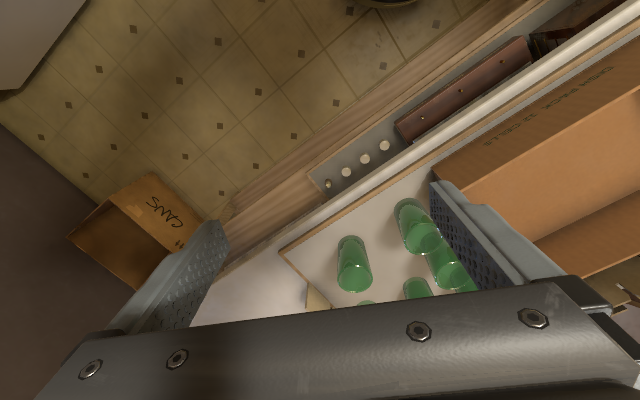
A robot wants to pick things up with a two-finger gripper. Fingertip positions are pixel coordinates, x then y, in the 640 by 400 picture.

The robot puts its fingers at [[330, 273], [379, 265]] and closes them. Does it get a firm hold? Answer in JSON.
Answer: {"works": true}

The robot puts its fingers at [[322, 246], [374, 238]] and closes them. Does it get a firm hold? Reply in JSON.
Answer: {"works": false, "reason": "slips"}

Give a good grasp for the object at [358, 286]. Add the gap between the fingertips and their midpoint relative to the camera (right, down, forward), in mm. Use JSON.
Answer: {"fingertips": [[330, 267], [377, 263]], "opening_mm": 71, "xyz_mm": [50, 98, 423]}

